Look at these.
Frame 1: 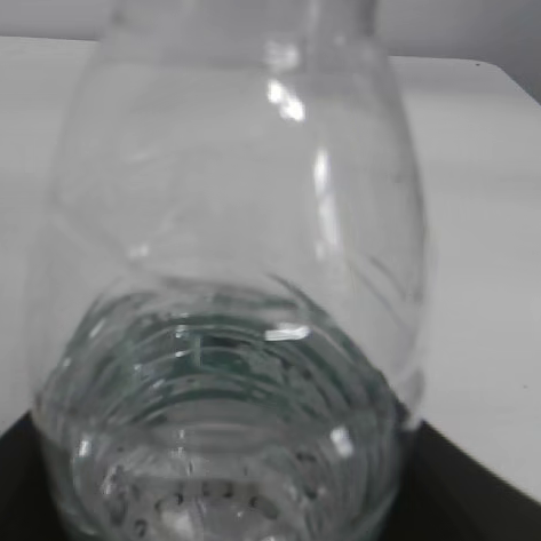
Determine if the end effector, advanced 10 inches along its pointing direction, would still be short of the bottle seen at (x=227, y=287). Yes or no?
No.
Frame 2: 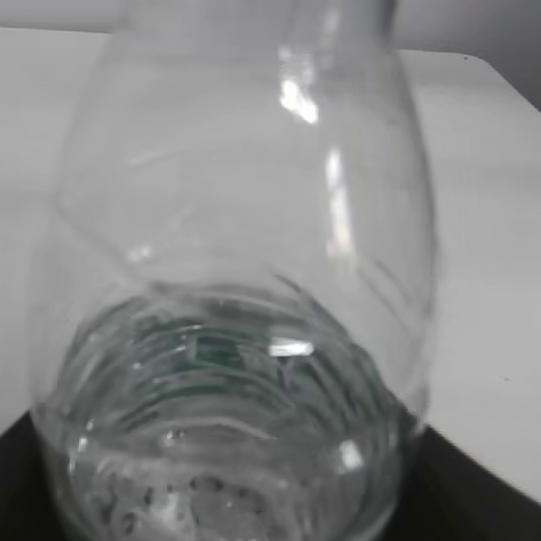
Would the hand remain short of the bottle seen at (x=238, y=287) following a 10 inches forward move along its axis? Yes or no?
No.
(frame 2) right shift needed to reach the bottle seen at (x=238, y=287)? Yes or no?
Yes.
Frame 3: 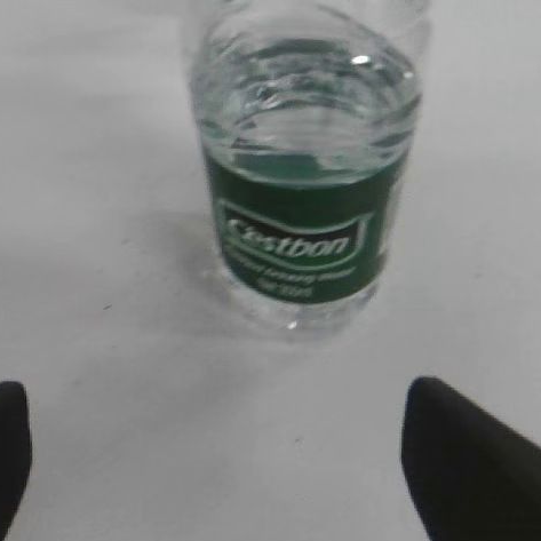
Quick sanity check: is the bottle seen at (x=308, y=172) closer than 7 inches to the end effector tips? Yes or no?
Yes.
